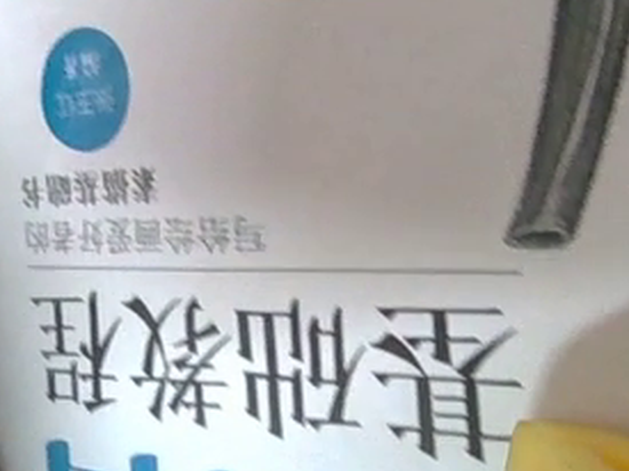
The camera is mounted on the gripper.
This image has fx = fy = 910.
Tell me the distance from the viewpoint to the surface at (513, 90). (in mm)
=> 98 mm
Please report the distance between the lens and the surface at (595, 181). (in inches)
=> 3.7 in
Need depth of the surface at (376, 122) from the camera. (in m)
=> 0.106 m
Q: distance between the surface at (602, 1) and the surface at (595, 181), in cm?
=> 1.8 cm
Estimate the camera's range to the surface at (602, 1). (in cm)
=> 9.3 cm
